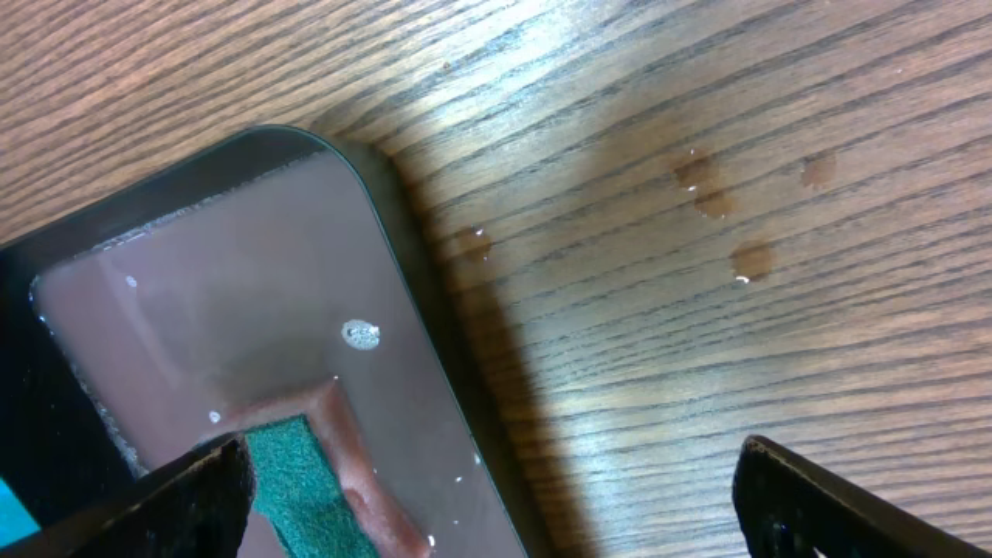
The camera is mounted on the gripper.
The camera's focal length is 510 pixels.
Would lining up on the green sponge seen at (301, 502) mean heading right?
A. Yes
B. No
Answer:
B
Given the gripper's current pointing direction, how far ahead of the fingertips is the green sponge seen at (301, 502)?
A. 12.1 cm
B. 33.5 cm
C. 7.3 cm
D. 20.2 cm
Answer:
C
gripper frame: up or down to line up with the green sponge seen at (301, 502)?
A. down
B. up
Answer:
A
